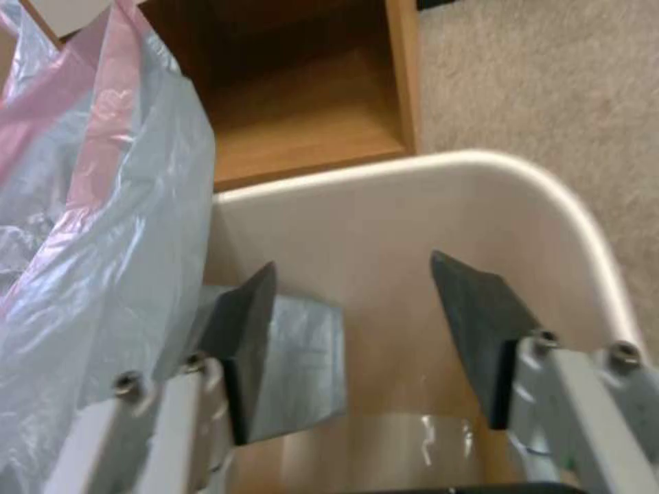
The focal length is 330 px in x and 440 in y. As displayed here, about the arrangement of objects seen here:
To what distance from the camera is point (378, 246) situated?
0.234m

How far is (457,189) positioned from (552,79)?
1.440 ft

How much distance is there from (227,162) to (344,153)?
19.8 cm

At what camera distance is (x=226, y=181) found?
1.746 feet

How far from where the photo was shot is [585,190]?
0.420 metres

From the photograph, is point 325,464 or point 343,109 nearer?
point 325,464

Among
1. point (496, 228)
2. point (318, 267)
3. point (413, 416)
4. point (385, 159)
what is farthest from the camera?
point (385, 159)

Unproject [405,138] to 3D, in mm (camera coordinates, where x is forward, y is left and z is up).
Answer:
(442, -100, 110)

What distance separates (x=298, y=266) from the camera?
0.254 metres

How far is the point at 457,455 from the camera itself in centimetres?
33.9

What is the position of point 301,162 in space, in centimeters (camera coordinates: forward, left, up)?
(50.0, 4.4, 9.7)

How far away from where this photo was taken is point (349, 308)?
27.8 cm

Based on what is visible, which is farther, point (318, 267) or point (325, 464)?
point (325, 464)

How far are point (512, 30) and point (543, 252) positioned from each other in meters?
0.537

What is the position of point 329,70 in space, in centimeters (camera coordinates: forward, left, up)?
(56.9, 0.1, 22.9)

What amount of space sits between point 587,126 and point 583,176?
0.223ft

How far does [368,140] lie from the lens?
0.480 meters

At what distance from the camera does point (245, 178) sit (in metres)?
0.523

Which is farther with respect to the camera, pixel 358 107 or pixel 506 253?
pixel 358 107

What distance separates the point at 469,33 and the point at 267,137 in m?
0.397

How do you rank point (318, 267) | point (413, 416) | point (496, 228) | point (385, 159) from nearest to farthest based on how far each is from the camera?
1. point (496, 228)
2. point (318, 267)
3. point (413, 416)
4. point (385, 159)

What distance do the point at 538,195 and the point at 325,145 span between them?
14.42 inches

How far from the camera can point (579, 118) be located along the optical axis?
46.4cm
